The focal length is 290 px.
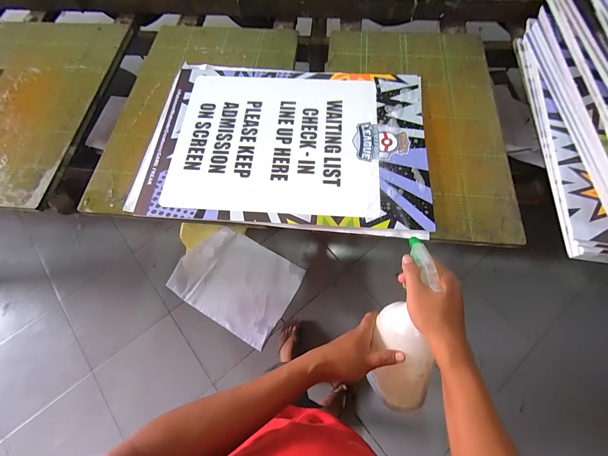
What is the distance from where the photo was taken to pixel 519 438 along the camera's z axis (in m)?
1.181

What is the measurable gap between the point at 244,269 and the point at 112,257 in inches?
27.47

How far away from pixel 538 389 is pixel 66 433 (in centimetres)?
197.0

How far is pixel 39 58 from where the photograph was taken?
74.5 centimetres

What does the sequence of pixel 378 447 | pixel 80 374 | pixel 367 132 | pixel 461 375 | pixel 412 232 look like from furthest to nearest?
1. pixel 80 374
2. pixel 378 447
3. pixel 367 132
4. pixel 412 232
5. pixel 461 375

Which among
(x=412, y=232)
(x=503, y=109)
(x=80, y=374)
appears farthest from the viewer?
(x=503, y=109)

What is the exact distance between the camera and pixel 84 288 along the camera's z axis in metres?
1.438

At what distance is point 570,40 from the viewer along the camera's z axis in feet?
1.859

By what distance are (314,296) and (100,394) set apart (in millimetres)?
1041

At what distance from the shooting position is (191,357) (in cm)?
136.3

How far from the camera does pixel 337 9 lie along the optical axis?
2.646 ft

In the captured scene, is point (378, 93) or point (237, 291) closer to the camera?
point (378, 93)

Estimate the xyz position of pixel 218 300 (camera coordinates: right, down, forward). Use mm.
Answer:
(-423, 358, 1425)

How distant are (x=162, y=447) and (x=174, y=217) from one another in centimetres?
39.2

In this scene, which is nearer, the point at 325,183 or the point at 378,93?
the point at 325,183

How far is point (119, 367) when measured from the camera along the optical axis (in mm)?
1319

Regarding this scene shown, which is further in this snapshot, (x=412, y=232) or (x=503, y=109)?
(x=503, y=109)

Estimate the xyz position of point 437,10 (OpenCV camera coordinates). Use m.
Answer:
(0.361, -0.587, 0.780)

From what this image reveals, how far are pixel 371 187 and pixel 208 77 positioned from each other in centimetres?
49.3

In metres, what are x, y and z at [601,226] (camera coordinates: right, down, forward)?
(0.517, -0.002, 0.502)

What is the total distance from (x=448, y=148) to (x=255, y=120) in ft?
1.416

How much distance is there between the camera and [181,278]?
1448mm

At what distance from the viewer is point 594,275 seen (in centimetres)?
135.1
